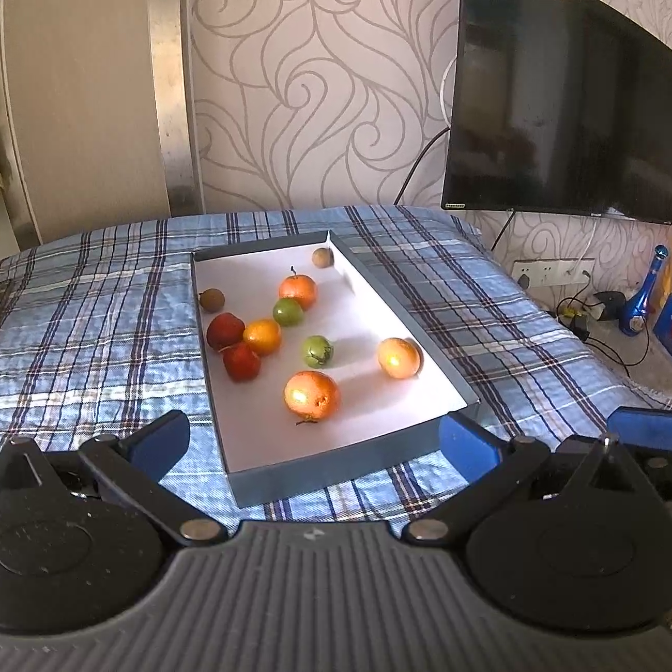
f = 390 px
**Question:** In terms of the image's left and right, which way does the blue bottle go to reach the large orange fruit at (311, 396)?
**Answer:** left

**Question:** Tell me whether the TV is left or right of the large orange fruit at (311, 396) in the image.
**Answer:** right

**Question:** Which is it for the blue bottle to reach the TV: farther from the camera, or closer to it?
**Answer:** closer

